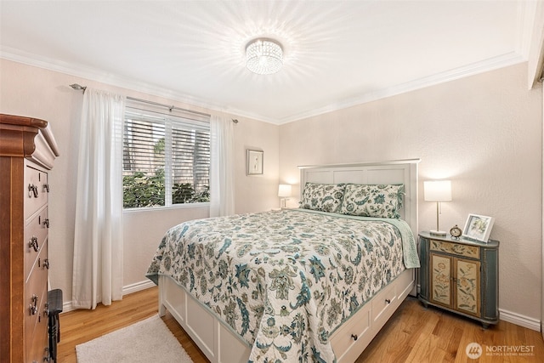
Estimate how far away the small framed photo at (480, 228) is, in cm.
218.6
